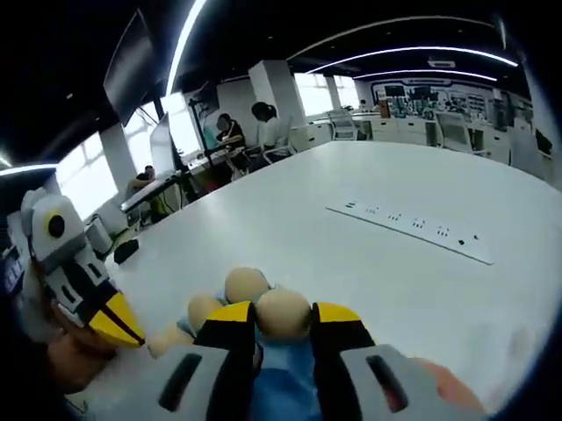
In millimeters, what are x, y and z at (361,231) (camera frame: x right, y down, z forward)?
(109, 20, 244)

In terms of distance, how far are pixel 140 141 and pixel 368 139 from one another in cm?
455.8

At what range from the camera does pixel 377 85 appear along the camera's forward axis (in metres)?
4.358

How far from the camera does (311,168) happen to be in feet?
1.834

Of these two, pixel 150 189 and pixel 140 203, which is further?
pixel 150 189

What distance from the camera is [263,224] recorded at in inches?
13.13

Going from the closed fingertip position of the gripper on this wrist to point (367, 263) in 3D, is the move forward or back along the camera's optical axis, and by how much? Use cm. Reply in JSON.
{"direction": "forward", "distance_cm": 6.5}

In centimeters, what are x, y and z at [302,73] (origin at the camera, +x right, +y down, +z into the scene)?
(54.7, -420.3, 413.9)

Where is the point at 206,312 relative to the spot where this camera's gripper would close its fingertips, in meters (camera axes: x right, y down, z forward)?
(-0.076, 0.024, 0.004)

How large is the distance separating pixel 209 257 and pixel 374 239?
9.99 inches

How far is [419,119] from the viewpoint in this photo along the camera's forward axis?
152.3cm

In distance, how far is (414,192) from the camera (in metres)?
0.289

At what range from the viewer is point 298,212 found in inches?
13.31

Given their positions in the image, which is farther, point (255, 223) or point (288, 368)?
point (255, 223)

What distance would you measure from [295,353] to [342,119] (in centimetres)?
286.0

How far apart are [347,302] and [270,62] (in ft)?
15.174

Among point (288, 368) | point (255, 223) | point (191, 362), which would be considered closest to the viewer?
point (191, 362)

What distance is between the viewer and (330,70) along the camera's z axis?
4.269 metres

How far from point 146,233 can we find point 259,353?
586 mm

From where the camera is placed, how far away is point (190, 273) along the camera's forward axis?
0.259 m

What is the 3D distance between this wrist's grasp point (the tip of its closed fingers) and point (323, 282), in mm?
71

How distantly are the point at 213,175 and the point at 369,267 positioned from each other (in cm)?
198.8

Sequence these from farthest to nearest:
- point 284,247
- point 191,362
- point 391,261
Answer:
point 284,247 > point 391,261 > point 191,362

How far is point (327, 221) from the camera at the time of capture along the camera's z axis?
289 millimetres

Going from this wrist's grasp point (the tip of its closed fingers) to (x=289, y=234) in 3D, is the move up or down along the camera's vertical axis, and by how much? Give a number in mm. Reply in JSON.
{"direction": "up", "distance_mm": 30}

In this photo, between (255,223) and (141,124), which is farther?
(141,124)

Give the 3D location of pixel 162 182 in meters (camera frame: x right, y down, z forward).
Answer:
(-0.449, -0.130, 0.570)
